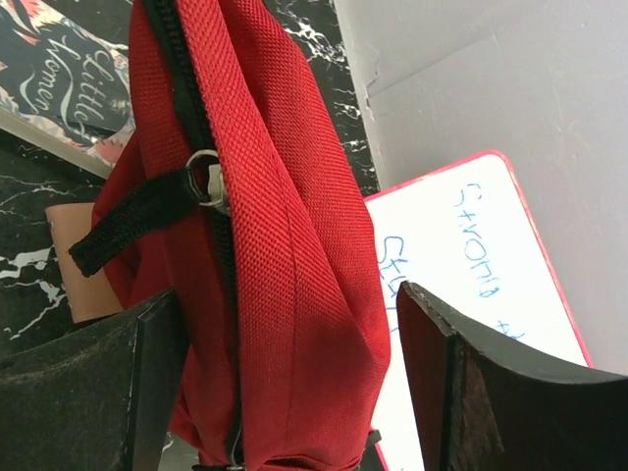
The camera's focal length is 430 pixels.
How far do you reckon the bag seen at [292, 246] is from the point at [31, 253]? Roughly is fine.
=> 35 centimeters
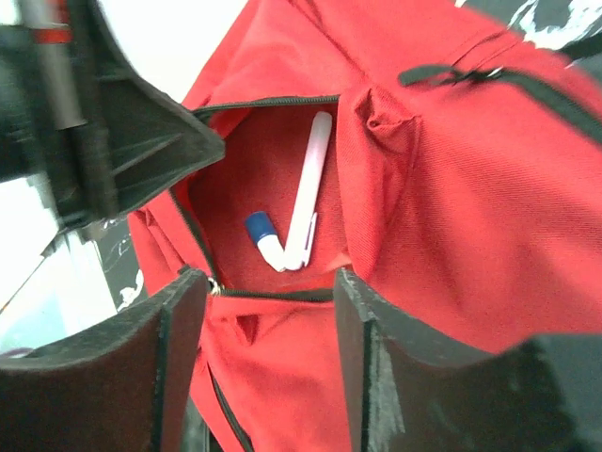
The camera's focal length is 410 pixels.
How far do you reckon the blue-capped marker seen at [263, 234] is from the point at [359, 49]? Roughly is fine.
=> 15 centimeters
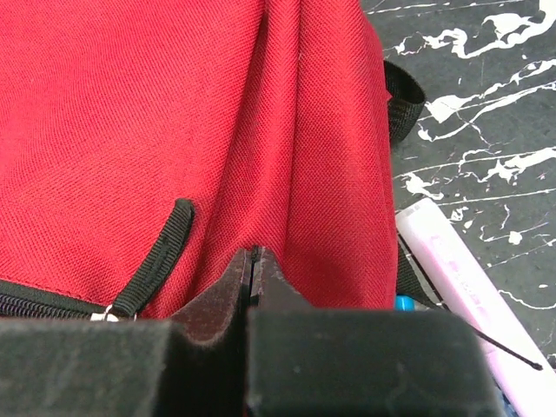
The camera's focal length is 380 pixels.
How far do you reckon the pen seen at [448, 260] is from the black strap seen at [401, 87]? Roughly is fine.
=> 9 centimeters
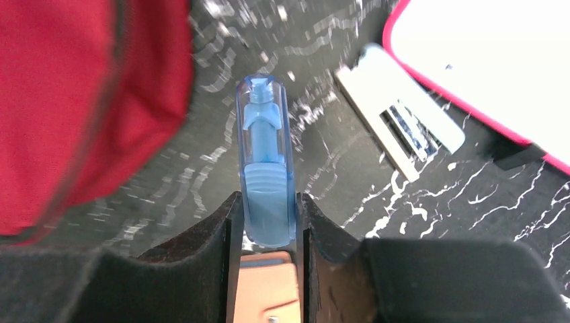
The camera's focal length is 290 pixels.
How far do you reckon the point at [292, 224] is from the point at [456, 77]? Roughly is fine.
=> 16 centimeters
